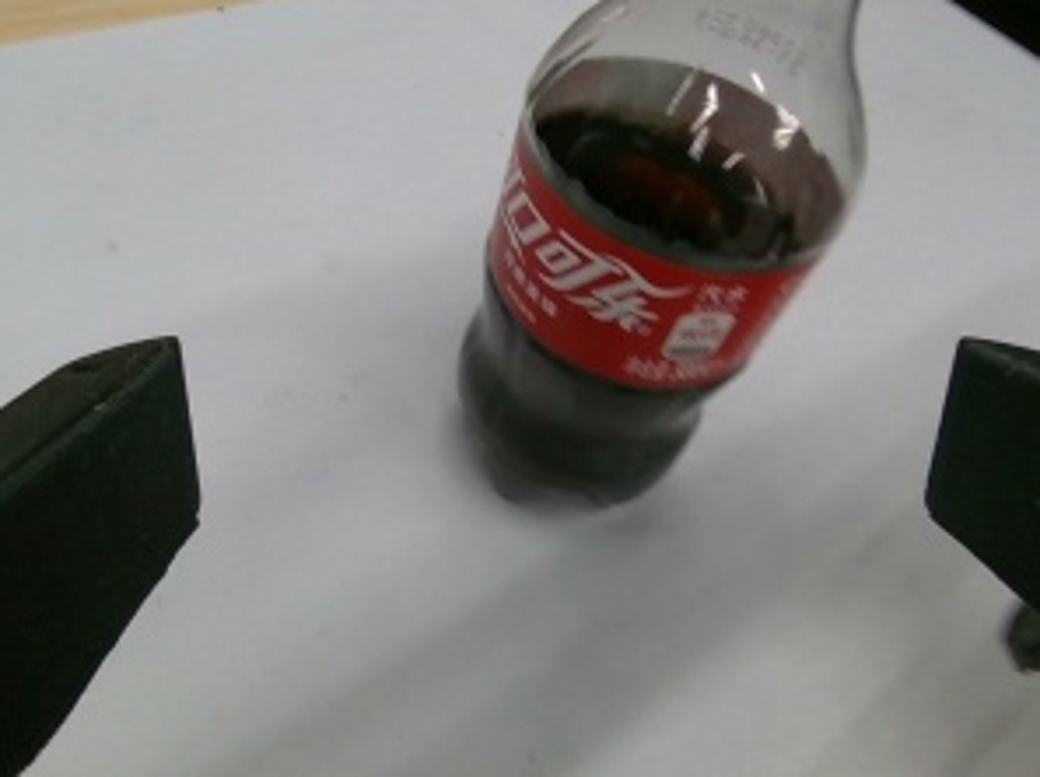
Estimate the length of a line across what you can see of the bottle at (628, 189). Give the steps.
Physical size ≈ 5.9 cm
Opposite edges: (509, 158), (830, 243)
Size in pixels = sqrt((830 - 509)^2 + (243 - 158)^2) = 332 px
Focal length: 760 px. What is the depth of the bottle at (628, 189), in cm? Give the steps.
Distance from the camera = focal length * physical size / size in pixels = 760 * 5.9 / 332 = 13.5 cm
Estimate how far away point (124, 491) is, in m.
0.076
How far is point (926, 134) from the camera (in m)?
0.346
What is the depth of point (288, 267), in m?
0.231
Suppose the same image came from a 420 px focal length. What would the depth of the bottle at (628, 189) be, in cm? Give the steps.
Distance from the camera = focal length * physical size / size in pixels = 420 * 5.9 / 332 = 7.5 cm
